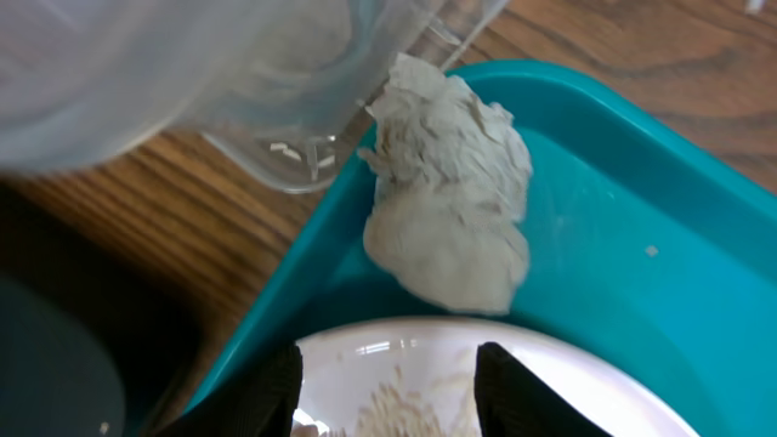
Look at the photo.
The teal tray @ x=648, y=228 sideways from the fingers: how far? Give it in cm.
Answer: Right by 8.1 centimeters.
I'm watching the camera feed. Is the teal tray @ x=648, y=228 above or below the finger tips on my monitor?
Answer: Above.
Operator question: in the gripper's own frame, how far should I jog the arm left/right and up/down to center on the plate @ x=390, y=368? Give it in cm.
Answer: Right by 0.1 centimeters; down by 2.7 centimeters.
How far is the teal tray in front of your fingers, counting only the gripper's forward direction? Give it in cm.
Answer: 3.7 centimeters.
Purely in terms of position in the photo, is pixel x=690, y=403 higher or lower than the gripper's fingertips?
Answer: Lower.
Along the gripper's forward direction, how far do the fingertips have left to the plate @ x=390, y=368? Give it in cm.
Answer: 2.3 centimeters.
